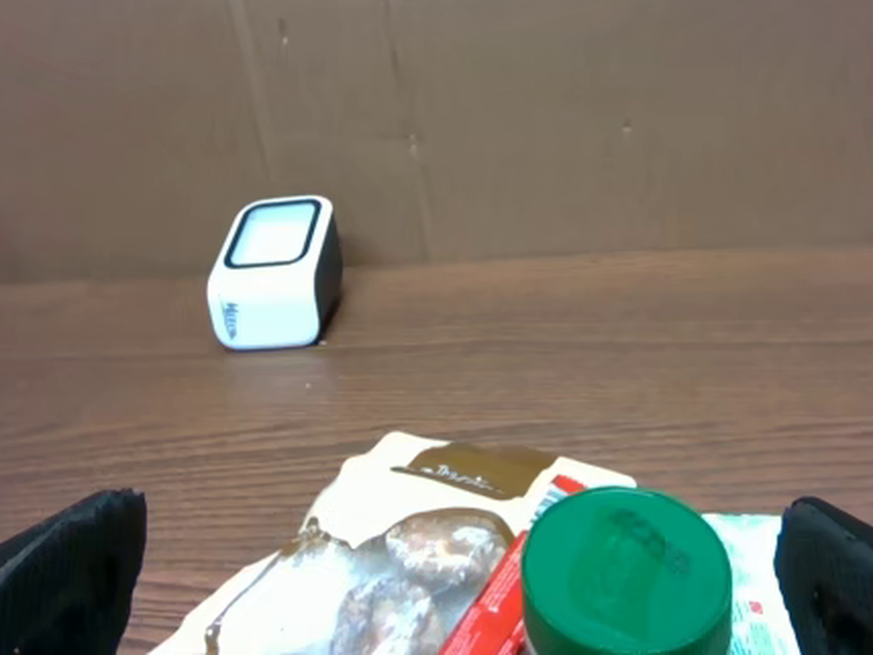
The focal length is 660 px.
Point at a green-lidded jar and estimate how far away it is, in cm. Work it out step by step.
Pixel: (625, 556)
Opposite edges: (523, 571), (729, 571)
Size in the image = 729 - 523 = 206 px
True size: about 6.2 cm
Distance from the camera = focal length * true size / size in the image = 660 * 6.2 / 206 = 19.9 cm
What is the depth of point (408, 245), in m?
0.657
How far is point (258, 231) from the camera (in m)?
0.562
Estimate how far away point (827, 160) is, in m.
0.556
